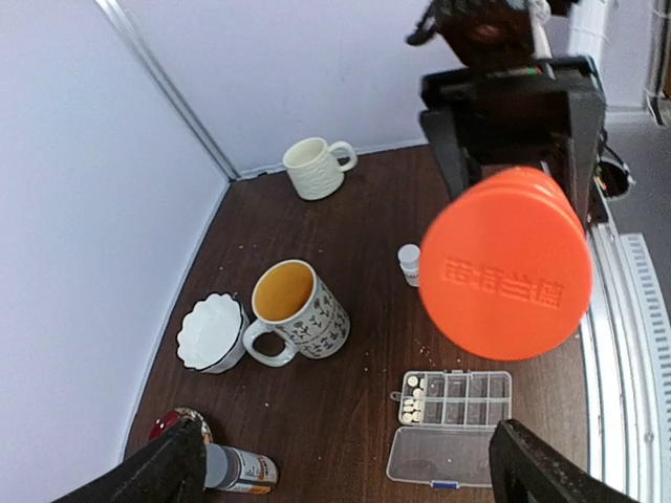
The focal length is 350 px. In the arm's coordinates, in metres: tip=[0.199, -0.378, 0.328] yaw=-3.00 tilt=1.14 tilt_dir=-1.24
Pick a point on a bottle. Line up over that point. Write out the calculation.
Bottle: at (236, 471)
Where the gripper would land: (458, 479)
Error right in the image ≈ -0.221 m
Error up in the image ≈ 0.008 m
Image right, in the arm's axes = (cos(yaw), sin(yaw)) = (cos(-3.00), sin(-3.00)) = (-0.990, -0.141)
Image up, in the arm's axes = (-sin(yaw), cos(yaw)) = (0.141, -0.990)
Move = error right × image right + error up × image up = -0.221 × (-0.990, -0.141) + 0.008 × (0.141, -0.990) = (0.220, 0.023) m
New position = tip + move = (0.199, -0.378) + (0.220, 0.023) = (0.419, -0.355) m
Length of the move = √(0.220² + 0.023²) = 0.221 m
Lined up before the move (within 0.02 m)? 0.221 ≥ 0.02, so no
